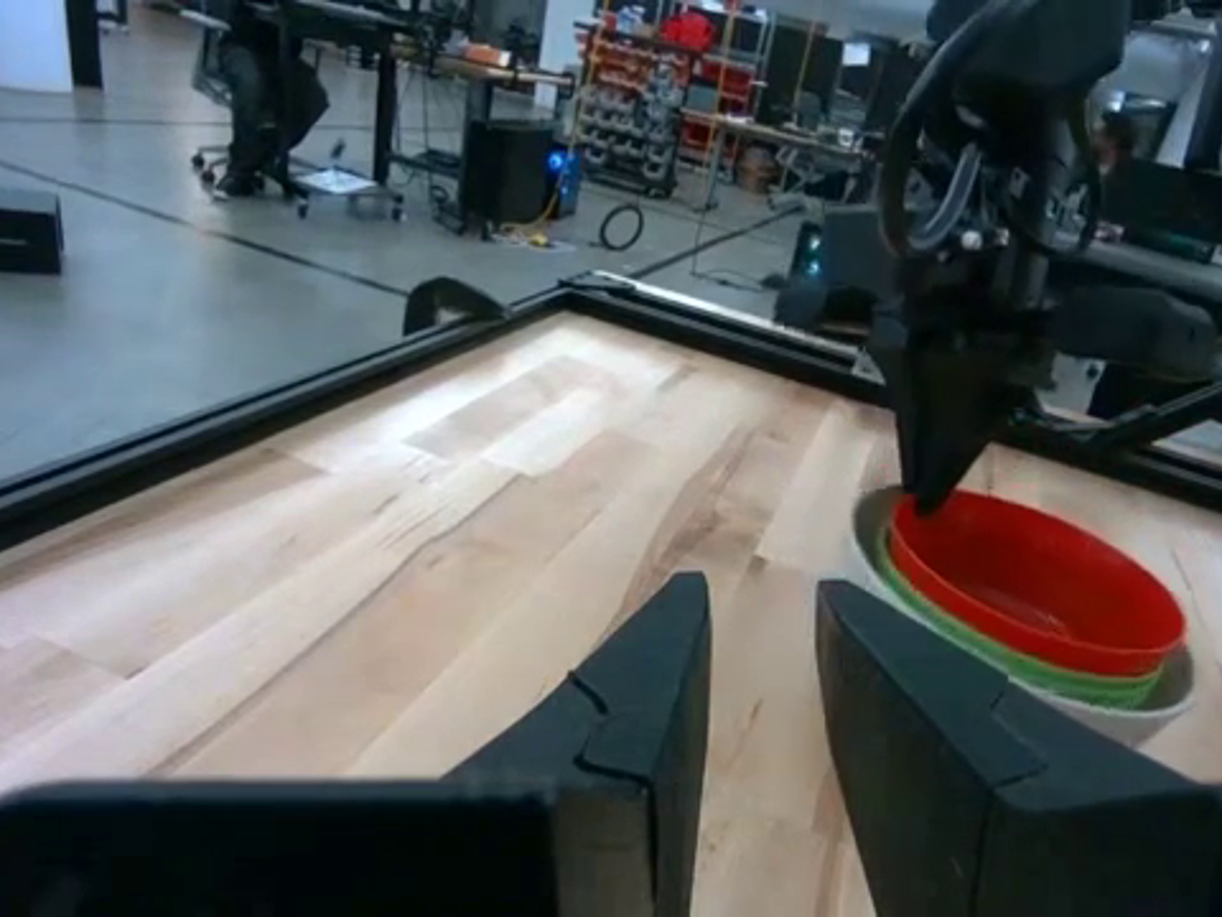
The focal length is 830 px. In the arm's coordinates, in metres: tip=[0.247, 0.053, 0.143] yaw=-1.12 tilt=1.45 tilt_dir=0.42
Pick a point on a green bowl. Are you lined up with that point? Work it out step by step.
Green bowl: pixel (1093, 689)
Going straight down, the gripper lands: below the picture
Offset right in the picture ≈ 0.148 m
Offset up in the picture ≈ 0.122 m
Picture right, in the arm's axes = (cos(yaw), sin(yaw)) = (cos(-1.12), sin(-1.12)) = (0.436, -0.900)
Picture up, in the arm's axes = (-sin(yaw), cos(yaw)) = (0.900, 0.436)
Move = offset right · picture right + offset up · picture up = 0.148 · (0.436, -0.900) + 0.122 · (0.900, 0.436) = (0.174, -0.080) m
New position = tip + move = (0.247, 0.053) + (0.174, -0.080) = (0.421, -0.027) m
Length of the move = √(0.174² + (-0.080)²) = 0.192 m
Lined up (within 0.02 m)? 0.192 ≥ 0.02, so no
